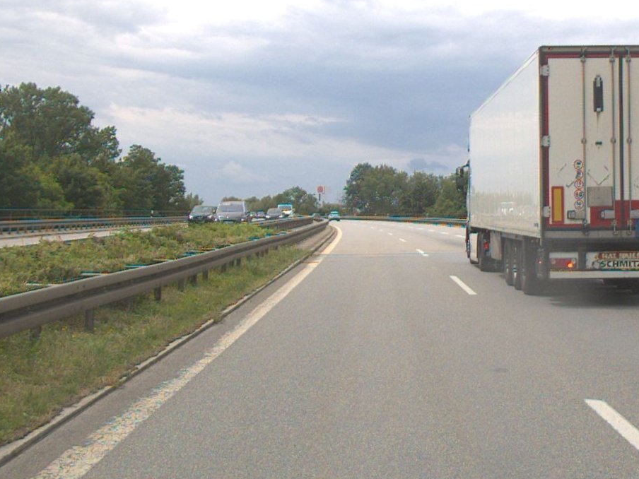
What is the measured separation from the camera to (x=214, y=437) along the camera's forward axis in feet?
26.8

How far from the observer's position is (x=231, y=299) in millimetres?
19880

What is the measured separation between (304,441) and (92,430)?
1.59 meters

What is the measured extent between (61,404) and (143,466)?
1.96 m

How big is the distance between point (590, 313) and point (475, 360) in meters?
5.70

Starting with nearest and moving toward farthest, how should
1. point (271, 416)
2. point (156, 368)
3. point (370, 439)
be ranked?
point (370, 439), point (271, 416), point (156, 368)

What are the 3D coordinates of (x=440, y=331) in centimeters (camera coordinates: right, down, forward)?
(164, 119, 1542)

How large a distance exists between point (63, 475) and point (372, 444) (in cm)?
208

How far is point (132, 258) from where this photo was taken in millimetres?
16660

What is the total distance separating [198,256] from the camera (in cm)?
2032

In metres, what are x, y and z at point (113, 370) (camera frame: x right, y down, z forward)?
(-1.89, 1.15, 10.75)

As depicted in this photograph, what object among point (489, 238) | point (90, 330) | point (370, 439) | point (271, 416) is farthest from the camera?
point (489, 238)

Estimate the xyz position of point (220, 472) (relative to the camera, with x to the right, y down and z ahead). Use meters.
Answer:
(-0.60, 1.35, 7.08)

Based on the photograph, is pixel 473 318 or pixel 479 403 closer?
pixel 479 403

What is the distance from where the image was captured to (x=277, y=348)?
1367cm

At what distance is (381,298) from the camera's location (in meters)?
21.3

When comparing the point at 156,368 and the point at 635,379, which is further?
the point at 156,368

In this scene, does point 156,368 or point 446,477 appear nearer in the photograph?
point 446,477

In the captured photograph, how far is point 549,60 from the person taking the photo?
1700cm

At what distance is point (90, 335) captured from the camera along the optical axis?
12881 mm

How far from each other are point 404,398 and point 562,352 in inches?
139

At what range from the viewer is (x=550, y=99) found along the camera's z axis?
55.7 ft

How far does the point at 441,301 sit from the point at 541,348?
23.9 feet
